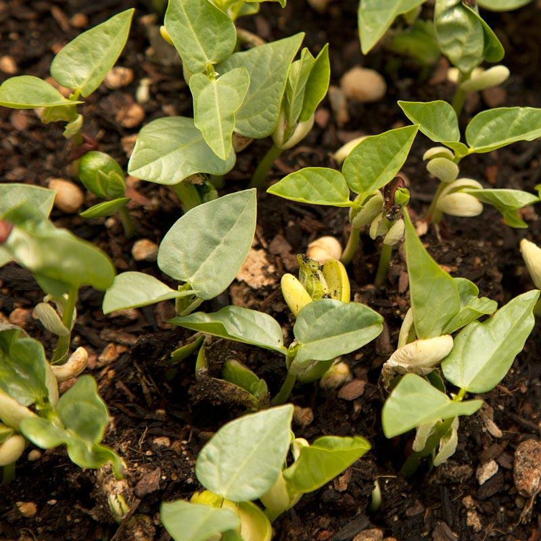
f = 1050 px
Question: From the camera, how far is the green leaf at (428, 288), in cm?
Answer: 36.0cm

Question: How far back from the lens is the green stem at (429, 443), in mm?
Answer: 384mm

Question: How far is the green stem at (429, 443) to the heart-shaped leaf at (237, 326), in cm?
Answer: 8.3cm

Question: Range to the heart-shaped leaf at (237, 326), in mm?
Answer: 372mm

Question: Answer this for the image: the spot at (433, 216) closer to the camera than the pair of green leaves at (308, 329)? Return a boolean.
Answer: false

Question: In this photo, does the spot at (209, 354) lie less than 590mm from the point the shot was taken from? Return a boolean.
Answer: true

